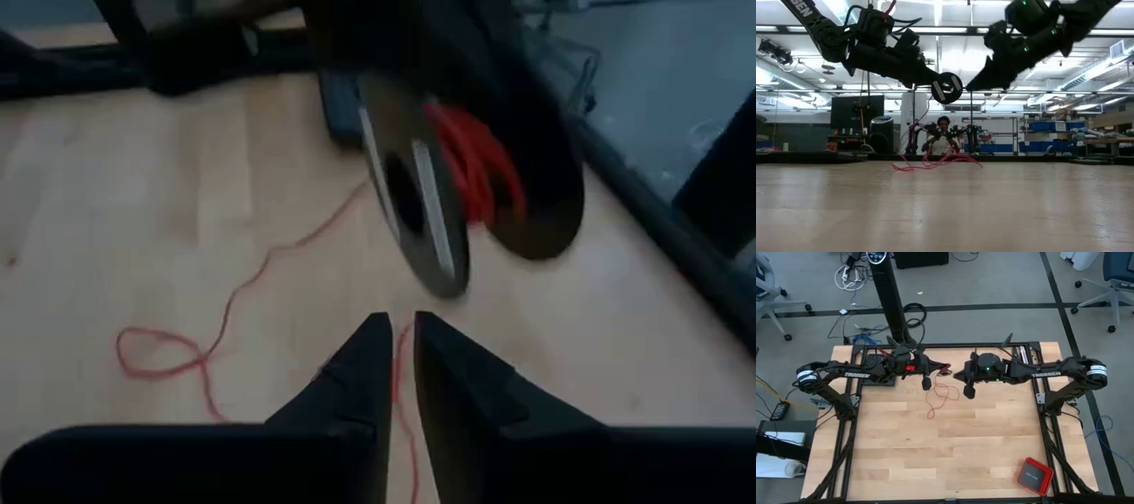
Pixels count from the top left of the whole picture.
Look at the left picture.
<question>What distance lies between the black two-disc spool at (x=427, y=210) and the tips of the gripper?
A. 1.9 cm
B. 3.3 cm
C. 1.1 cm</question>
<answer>B. 3.3 cm</answer>
